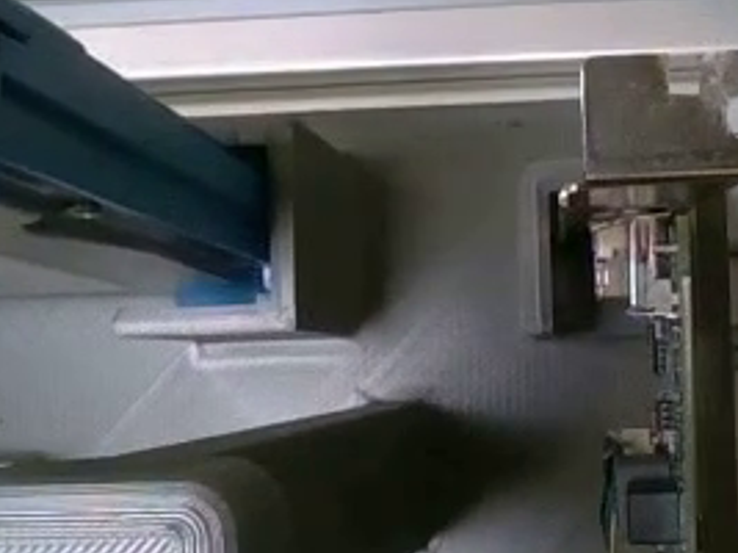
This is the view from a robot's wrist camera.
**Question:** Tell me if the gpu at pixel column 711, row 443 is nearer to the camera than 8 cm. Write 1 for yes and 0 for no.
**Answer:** 0

